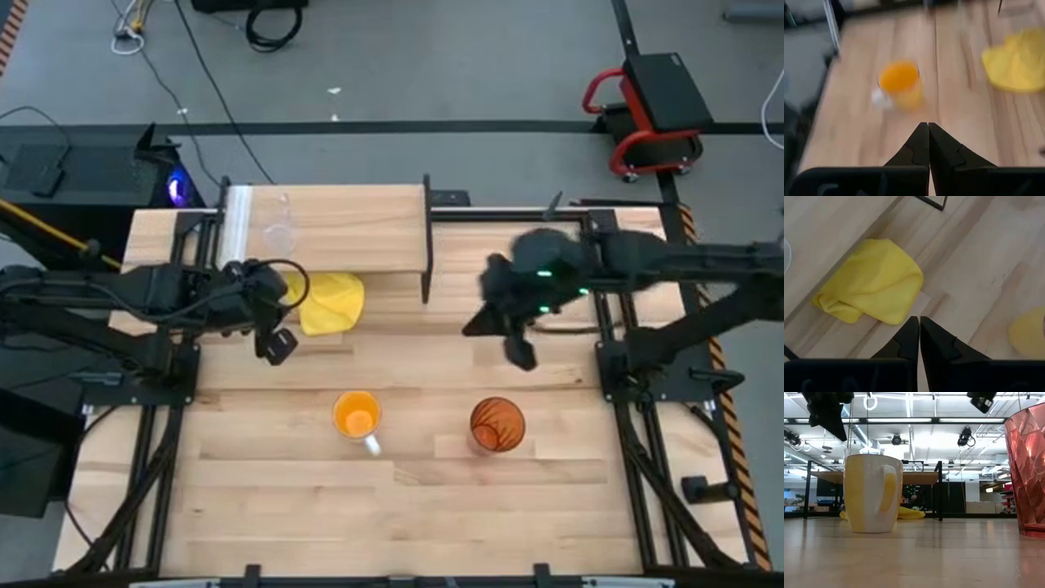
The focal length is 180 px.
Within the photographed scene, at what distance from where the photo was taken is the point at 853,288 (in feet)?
0.99

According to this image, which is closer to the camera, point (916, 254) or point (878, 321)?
point (878, 321)

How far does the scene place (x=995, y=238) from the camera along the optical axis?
355mm

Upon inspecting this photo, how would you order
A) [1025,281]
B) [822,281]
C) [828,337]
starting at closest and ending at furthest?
1. [822,281]
2. [828,337]
3. [1025,281]

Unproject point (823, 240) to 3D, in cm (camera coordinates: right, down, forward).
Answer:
(-9.8, -5.7, 18.4)

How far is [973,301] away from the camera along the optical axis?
1.048 feet

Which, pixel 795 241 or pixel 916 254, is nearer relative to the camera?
pixel 795 241

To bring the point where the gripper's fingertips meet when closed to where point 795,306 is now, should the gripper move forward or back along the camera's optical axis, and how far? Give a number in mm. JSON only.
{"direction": "forward", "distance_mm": 54}

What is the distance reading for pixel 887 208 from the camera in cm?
19.9

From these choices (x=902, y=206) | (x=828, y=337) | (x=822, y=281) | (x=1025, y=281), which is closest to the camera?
(x=822, y=281)

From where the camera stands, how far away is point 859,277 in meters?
0.30

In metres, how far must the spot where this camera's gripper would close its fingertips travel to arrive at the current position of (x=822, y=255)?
0.14

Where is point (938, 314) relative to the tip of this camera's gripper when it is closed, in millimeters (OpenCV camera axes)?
(37, 16, 202)

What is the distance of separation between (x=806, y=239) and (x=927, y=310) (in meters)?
0.21

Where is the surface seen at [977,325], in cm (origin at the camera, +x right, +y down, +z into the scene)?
(10.8, 5.5, 30.8)

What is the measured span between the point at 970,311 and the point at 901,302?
122 millimetres

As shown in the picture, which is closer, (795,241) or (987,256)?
(795,241)

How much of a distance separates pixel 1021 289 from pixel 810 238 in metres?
0.34

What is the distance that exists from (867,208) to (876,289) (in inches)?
5.75

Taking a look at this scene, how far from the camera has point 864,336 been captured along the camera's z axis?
0.979 feet

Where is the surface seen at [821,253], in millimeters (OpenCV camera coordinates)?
(-98, -43, 180)

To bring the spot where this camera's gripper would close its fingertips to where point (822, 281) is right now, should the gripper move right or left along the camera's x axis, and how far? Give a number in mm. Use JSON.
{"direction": "left", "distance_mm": 99}

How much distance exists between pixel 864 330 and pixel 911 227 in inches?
8.70

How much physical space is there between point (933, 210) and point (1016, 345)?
296 mm

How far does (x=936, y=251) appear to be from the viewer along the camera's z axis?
13.59 inches

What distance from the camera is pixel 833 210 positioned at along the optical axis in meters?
0.19

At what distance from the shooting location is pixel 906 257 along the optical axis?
0.33 meters
